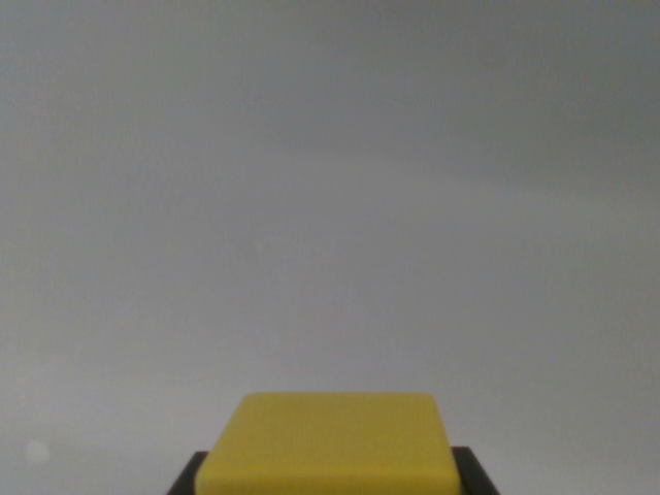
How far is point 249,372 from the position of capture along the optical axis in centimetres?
35.1

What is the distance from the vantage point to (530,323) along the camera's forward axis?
13.06 inches

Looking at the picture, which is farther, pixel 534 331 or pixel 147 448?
pixel 147 448

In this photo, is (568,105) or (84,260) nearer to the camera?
(568,105)

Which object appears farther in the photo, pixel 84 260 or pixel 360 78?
pixel 84 260

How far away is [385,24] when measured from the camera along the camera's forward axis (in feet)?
1.046

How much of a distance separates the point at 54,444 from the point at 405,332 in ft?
0.703

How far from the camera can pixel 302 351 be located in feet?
1.137

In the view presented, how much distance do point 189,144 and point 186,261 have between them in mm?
63

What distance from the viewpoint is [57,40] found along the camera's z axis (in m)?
0.337

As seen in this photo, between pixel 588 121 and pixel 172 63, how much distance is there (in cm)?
21.4

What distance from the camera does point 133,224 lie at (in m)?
0.346

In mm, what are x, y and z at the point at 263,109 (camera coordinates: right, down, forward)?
(-37, -76, 331)

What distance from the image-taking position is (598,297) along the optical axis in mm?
326

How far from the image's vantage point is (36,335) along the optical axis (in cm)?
36.1

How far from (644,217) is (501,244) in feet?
0.230

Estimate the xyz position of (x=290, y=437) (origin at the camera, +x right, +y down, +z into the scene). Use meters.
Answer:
(-0.008, 0.035, 0.121)

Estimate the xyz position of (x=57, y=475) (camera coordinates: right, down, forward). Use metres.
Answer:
(-0.162, 0.129, 0.371)

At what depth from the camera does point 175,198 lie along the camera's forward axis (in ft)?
1.122

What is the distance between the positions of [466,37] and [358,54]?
0.054 m

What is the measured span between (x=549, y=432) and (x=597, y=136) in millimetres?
156
